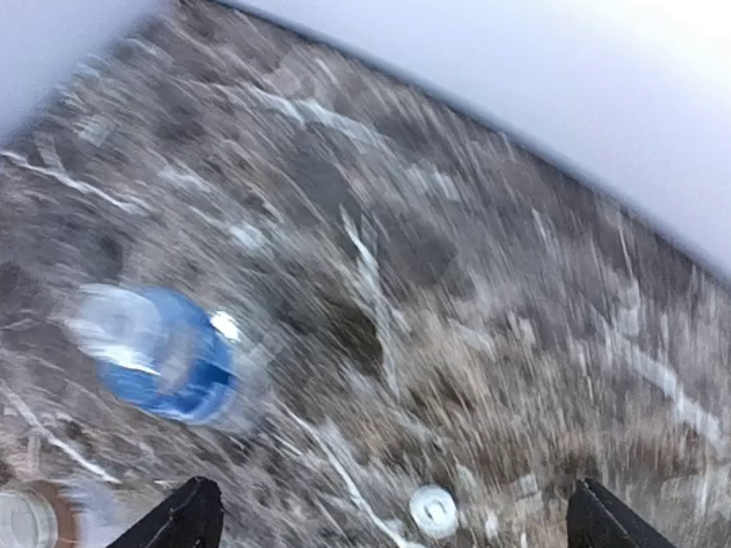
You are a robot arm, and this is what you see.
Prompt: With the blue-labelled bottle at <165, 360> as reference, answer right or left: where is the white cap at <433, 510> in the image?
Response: right

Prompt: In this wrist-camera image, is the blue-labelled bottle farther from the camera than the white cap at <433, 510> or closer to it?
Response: closer

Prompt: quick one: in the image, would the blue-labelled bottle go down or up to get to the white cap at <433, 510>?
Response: down

